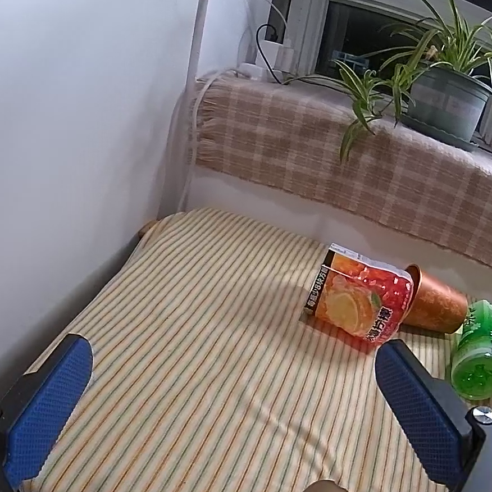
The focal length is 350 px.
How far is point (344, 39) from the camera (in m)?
0.991
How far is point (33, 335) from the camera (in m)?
0.341
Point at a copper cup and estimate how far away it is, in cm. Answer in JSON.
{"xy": [440, 309], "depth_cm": 33.4}
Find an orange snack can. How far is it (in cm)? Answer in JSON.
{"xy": [358, 294], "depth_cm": 31.0}
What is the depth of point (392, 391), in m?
0.093
